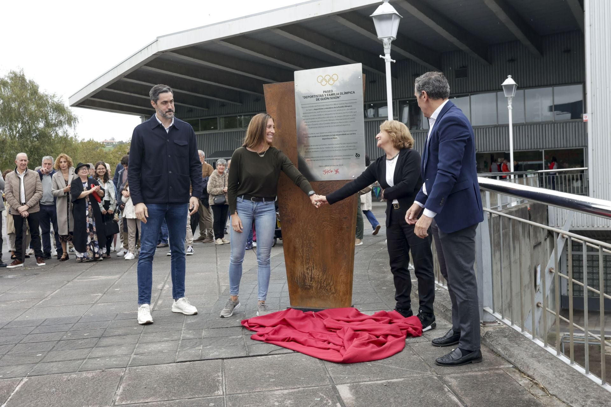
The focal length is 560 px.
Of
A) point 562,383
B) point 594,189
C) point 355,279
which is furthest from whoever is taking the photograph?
point 594,189

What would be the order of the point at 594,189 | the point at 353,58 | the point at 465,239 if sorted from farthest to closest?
the point at 353,58
the point at 594,189
the point at 465,239

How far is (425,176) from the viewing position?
12.6 feet

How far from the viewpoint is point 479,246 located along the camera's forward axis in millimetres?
4227

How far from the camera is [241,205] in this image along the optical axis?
198 inches

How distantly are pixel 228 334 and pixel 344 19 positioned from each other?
17610mm

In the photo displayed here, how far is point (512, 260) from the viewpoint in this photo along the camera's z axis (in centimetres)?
384

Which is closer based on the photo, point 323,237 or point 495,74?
point 323,237

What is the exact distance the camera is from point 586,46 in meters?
13.5

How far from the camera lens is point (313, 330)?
14.7 feet

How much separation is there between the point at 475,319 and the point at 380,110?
88.4ft

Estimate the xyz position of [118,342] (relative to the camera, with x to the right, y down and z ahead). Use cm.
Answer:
(-147, 110, 440)

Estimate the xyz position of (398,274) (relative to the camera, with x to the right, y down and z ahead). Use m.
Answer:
(0.79, 0.60, 4.72)

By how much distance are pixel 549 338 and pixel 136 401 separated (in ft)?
9.13

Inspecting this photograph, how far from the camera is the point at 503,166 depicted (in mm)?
26844

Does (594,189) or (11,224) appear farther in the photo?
(594,189)

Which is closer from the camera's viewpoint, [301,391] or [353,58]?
[301,391]

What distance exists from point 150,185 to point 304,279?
1649 mm

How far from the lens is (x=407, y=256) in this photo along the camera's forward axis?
471 centimetres

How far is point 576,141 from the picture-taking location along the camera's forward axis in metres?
25.2

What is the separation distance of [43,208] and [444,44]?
68.4 ft

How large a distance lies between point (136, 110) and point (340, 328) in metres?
34.1

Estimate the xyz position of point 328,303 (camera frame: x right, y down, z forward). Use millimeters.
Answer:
(215, 936, 5191)
